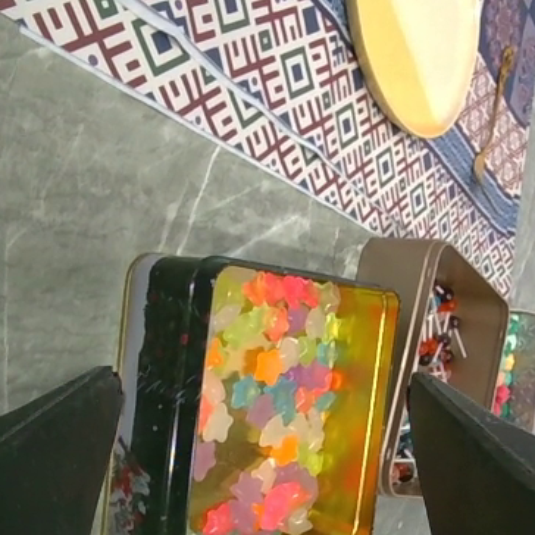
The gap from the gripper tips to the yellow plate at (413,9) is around 0.389 meters.
